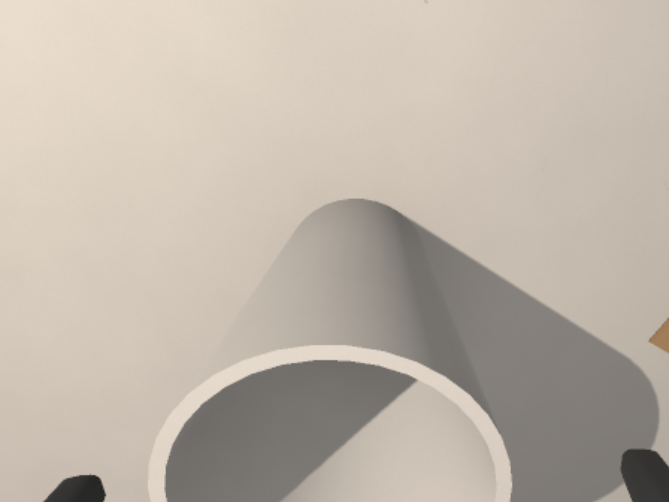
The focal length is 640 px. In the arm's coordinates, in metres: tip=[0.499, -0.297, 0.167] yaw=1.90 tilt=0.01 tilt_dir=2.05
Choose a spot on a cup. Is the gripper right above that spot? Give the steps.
Cup: pixel (335, 438)
Spot straight below the gripper: (375, 258)
Offset right in the image ≈ -0.013 m
Offset up in the image ≈ -0.031 m
Image right, in the arm's axes = (cos(yaw), sin(yaw)) = (cos(1.90), sin(1.90)) = (-0.323, 0.946)
Image up, in the arm's axes = (-sin(yaw), cos(yaw)) = (-0.946, -0.323)
Move = offset right * image right + offset up * image up = -0.013 * (-0.323, 0.946) + (-0.031) * (-0.946, -0.323) = (0.034, -0.002) m
Goal = tip + move = (0.499, -0.297) + (0.034, -0.002) = (0.533, -0.299) m
Length of the move = sqrt(0.034^2 + (-0.002)^2) = 0.034 m
Lined up (within 0.02 m)? 0.034 >= 0.02, so no
